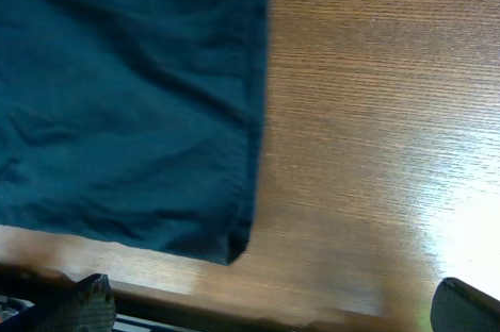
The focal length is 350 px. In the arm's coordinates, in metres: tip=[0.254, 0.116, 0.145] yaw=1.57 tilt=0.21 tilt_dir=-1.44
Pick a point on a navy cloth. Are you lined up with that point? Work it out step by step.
Navy cloth: at (99, 72)
Going straight down, the gripper lands at: (323, 118)
Offset right in the picture ≈ -0.164 m
Offset up in the picture ≈ 0.024 m
Picture right, in the arm's axes = (cos(yaw), sin(yaw)) = (cos(1.57), sin(1.57)) = (0.001, 1.000)
Picture up, in the arm's axes = (-sin(yaw), cos(yaw)) = (-1.000, 0.001)
Move = offset right × picture right + offset up × picture up = -0.164 × (0.001, 1.000) + 0.024 × (-1.000, 0.001) = (-0.024, -0.164) m
Goal = tip + move = (0.254, 0.116) + (-0.024, -0.164) = (0.230, -0.048) m
Length of the move = √((-0.024)² + (-0.164)²) = 0.166 m
Lined up (within 0.02 m)? 0.166 ≥ 0.02, so no
